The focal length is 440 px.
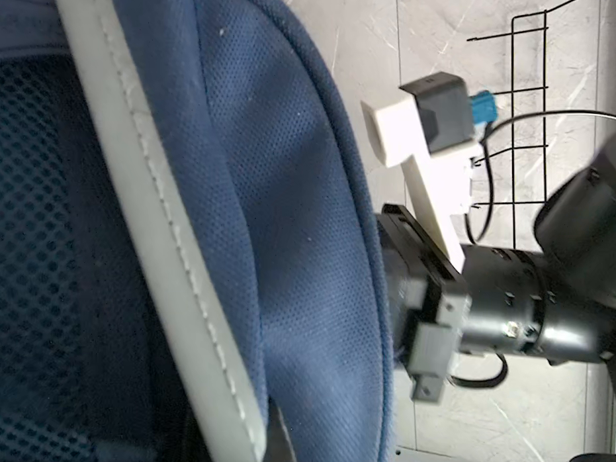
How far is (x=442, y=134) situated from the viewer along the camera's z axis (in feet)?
0.708

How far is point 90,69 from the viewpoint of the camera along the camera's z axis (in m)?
0.062

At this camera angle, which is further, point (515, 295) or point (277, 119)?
point (515, 295)

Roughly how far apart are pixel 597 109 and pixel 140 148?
737mm

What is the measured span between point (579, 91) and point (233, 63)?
2.297 ft

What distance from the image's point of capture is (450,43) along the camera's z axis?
26.69 inches

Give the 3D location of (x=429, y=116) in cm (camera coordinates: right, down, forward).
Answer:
(5.4, -5.0, 21.1)

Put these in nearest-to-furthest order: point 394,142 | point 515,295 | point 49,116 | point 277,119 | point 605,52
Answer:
point 49,116 < point 277,119 < point 394,142 < point 515,295 < point 605,52

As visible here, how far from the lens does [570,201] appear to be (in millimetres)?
240

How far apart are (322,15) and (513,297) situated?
0.594m

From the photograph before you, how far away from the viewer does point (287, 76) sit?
3.81 inches

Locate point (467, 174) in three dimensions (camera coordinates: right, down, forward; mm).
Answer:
(78, -28, 237)

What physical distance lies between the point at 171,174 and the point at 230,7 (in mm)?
41

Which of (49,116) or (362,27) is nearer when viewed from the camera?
(49,116)

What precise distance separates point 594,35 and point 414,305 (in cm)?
59.2

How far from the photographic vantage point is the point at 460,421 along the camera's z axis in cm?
87.2

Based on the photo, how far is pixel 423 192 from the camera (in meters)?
0.223

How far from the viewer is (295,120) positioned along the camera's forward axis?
98 millimetres

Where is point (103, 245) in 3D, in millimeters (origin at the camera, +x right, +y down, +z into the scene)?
(-36, 2, 73)

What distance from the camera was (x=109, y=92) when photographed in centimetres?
6.3

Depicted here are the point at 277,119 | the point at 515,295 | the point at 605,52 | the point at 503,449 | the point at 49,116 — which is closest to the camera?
the point at 49,116

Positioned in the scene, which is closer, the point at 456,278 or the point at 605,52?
the point at 456,278

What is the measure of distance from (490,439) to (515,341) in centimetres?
69.8
